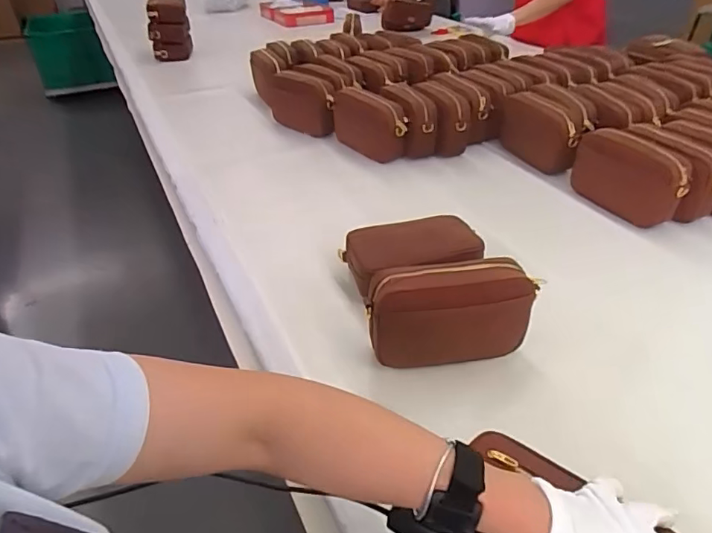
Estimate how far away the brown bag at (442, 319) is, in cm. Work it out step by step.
Edges: (365, 306), (541, 288)
Real size: about 21.6 cm
Apparent size = sqrt((541 - 365)^2 + (306 - 288)^2) = 177 px
Focal length: about 510 px
Depth = focal length * real size / apparent size = 510 * 21.6 / 177 = 62.2 cm
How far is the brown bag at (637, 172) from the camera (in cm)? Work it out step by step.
Edges: (580, 140), (687, 193)
Real size: about 21.4 cm
Apparent size = sqrt((687 - 580)^2 + (193 - 140)^2) = 119 px
Depth = focal length * real size / apparent size = 510 * 21.4 / 119 = 91.7 cm
